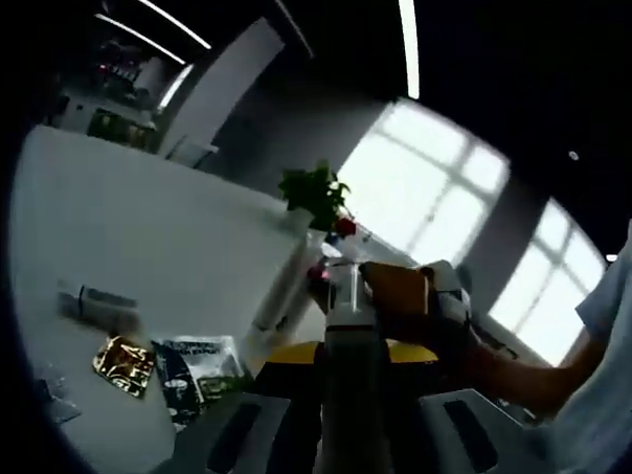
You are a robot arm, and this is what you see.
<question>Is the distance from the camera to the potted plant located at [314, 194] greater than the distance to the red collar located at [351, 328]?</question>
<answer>Yes.</answer>
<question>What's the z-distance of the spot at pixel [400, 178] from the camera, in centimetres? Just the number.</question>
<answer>237.0</answer>
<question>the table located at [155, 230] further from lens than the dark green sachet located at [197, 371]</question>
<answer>Yes.</answer>
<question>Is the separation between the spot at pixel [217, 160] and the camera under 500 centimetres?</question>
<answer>Yes.</answer>
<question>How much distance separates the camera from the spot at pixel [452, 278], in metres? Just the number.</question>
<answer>0.191</answer>
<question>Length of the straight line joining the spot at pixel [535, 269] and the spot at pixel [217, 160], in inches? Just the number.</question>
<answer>179.8</answer>
